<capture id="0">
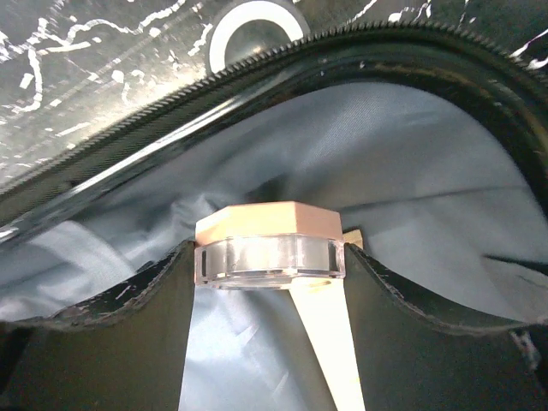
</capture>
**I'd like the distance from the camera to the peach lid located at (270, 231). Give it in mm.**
It's 125 mm away.

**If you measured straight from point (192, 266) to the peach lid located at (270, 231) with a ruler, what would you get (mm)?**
Approximately 32 mm.

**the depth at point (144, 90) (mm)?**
Maybe 214 mm.

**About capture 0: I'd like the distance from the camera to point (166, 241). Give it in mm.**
Looks like 193 mm.

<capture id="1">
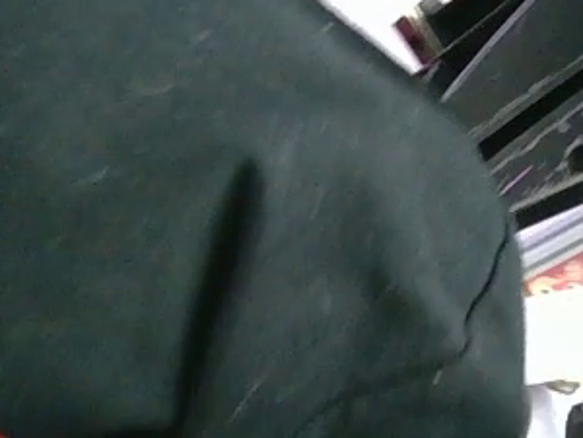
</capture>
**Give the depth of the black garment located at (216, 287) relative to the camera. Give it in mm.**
About 104 mm from the camera.

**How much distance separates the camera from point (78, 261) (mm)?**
About 99 mm from the camera.

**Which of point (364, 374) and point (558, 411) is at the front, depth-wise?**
That would be point (364, 374).

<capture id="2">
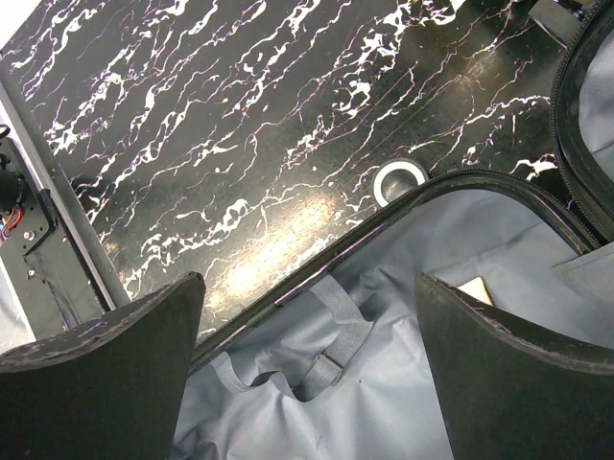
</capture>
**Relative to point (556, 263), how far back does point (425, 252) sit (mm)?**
52 mm more distance.

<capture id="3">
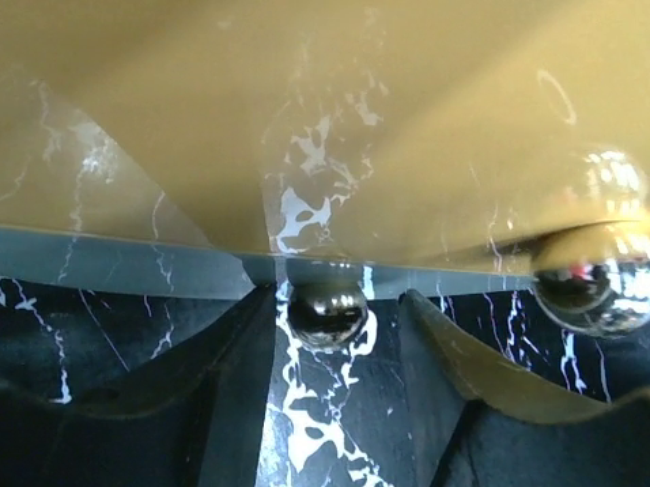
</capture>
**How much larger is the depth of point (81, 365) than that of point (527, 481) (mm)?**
Point (81, 365) is 110 mm farther back.

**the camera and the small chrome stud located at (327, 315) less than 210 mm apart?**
Yes

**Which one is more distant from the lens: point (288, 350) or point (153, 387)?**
Point (288, 350) lies farther out.

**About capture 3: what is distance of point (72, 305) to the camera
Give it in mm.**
It's 165 mm away.

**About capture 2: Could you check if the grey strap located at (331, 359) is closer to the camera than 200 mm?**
No

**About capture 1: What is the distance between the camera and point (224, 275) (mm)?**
Around 105 mm.

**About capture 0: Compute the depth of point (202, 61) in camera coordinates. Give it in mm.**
Looks like 208 mm.

